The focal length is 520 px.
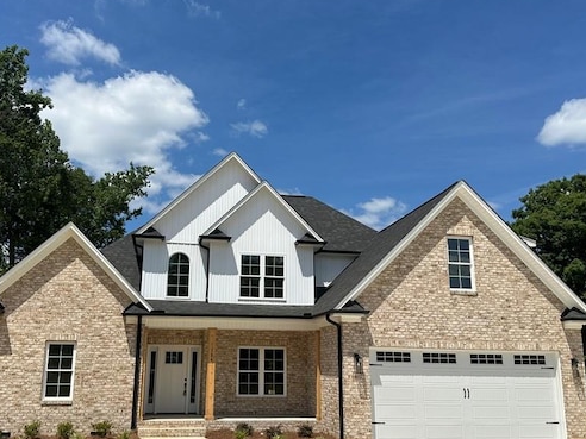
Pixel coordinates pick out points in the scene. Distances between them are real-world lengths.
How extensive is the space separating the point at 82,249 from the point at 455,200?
11.7 meters

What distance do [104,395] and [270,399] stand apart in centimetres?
557

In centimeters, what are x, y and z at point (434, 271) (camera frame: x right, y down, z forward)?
(426, 161, 1604)

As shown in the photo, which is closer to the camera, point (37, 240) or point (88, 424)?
point (88, 424)

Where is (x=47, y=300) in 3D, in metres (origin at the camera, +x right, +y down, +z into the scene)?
(-7.34, 2.42, 14.95)

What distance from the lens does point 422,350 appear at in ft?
50.5

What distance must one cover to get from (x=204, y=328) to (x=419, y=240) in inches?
293

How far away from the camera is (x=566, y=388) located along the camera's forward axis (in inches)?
625

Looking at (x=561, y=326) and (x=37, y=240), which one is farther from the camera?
(x=37, y=240)

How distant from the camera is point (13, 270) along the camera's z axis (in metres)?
14.7

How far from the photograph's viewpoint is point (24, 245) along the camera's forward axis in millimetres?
26828

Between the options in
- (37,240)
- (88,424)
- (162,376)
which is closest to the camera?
(88,424)

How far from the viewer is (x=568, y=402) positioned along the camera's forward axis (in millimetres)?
15770

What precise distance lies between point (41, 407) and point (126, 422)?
8.09 feet

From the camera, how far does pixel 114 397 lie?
14751 millimetres

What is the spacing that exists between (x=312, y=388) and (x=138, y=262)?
788 centimetres

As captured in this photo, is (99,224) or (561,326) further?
(99,224)

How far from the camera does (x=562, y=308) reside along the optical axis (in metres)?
16.6

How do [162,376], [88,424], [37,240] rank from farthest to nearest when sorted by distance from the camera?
[37,240] → [162,376] → [88,424]

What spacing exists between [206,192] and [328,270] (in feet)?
17.7

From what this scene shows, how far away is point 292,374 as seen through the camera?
1777cm

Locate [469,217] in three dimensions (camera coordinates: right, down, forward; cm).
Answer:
(552, -5, 1672)

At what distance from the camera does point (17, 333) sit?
14546 millimetres
